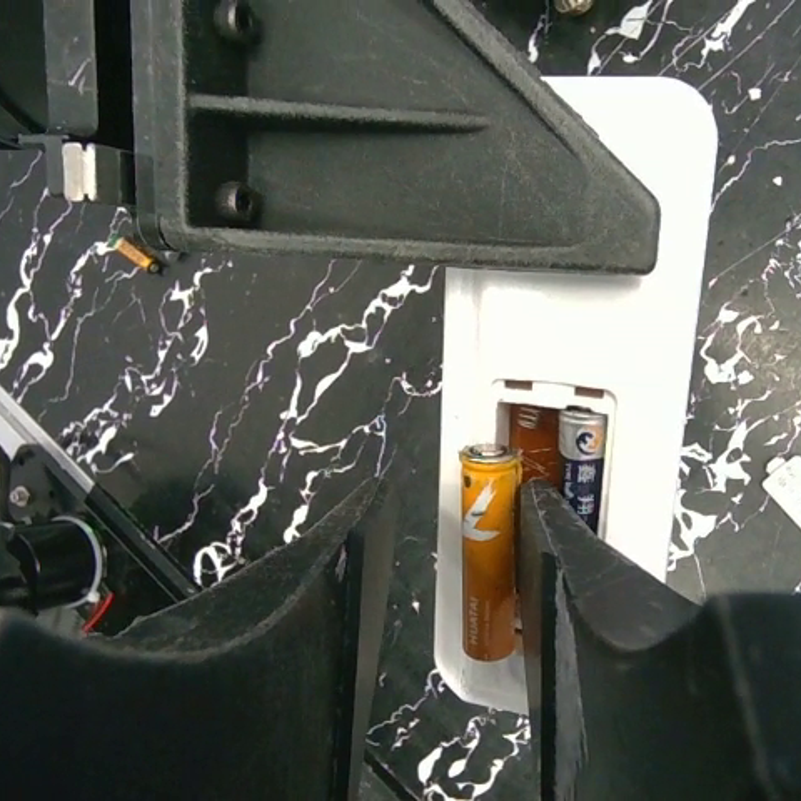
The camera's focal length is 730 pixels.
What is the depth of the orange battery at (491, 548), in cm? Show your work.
Physical size ~ 4.5 cm
Edge pixels: (491, 444), (491, 659)
Size in pixels = 659 - 444 = 215 px
Distance from the camera = focal length * physical size / size in pixels = 730 * 4.5 / 215 = 15.3 cm
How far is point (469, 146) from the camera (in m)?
0.121
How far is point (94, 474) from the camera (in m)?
0.532
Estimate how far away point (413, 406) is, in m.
0.445
